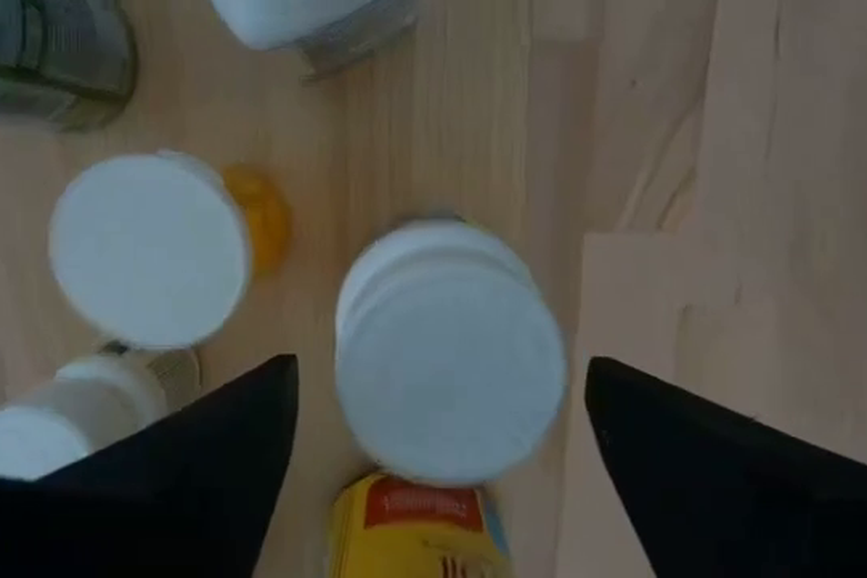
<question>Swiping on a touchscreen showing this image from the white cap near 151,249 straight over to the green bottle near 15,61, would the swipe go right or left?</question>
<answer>Left.</answer>
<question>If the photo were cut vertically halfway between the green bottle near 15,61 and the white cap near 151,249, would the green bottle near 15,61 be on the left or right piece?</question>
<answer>Left.</answer>
